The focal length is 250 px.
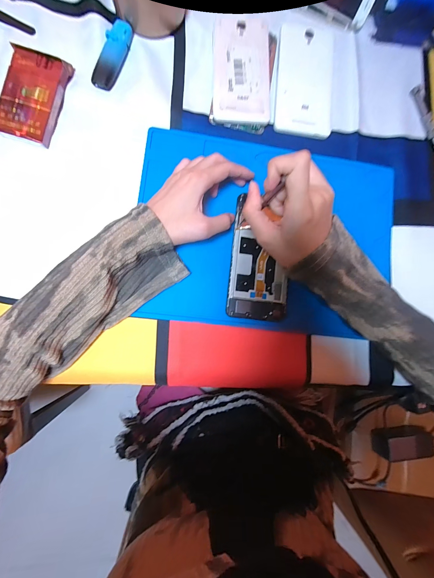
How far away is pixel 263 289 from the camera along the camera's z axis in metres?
0.299

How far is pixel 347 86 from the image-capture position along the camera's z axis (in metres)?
0.337

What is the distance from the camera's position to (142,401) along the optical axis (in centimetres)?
45.6

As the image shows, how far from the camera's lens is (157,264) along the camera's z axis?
0.925ft

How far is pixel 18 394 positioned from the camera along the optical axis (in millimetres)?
237

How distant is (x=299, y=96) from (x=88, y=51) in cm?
26.7

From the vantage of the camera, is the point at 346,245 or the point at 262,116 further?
the point at 262,116

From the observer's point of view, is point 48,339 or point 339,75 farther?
point 339,75

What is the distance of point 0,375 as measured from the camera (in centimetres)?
21.9

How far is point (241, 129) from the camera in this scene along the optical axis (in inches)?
12.50

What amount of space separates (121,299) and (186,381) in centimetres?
11.7

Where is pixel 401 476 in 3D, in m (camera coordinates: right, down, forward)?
(0.450, 0.456, 0.610)

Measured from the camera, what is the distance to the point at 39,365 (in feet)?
0.784

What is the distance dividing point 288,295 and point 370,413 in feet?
1.751

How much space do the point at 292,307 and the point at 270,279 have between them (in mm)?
42

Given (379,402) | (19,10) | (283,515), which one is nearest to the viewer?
(283,515)

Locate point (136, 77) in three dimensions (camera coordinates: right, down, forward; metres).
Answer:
(-0.098, -0.259, 0.307)

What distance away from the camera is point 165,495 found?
1.039 feet

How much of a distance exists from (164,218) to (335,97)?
0.293 metres

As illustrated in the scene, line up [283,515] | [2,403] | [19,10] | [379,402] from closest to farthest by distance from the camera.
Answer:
[2,403] < [283,515] < [19,10] < [379,402]

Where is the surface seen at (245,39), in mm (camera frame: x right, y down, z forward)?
(36, -316, 317)

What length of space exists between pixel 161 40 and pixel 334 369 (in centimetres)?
46.3

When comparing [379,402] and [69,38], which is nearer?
[69,38]
